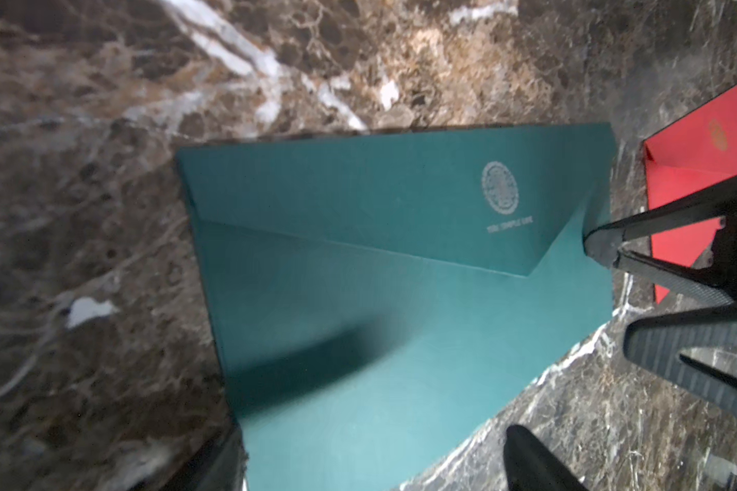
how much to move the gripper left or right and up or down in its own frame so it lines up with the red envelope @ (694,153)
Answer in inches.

Move 9.9 in right and 1.1 in up.

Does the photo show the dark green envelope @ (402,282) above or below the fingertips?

In the photo, the dark green envelope @ (402,282) is above the fingertips.

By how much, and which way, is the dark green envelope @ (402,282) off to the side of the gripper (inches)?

About 0.5 in right, I think.

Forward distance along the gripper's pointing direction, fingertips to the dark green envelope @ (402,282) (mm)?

Roughly 41 mm ahead of the tips.

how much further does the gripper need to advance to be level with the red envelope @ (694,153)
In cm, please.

20.0 cm in the pointing direction.

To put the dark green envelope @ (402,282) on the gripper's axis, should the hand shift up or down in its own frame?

You'd move up.

